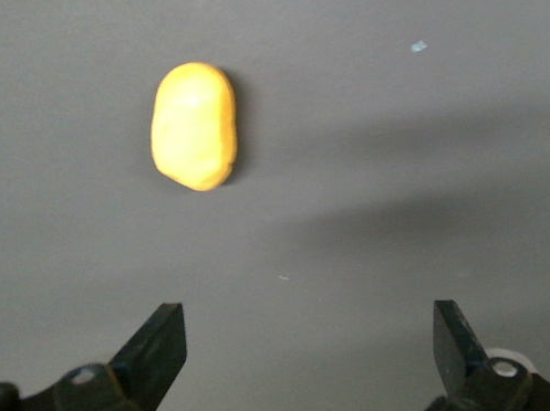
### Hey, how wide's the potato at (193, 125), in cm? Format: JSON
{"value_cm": 6.0}

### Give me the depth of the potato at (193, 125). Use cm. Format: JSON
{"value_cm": 30.5}

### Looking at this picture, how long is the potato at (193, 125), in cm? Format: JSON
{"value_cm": 9.5}

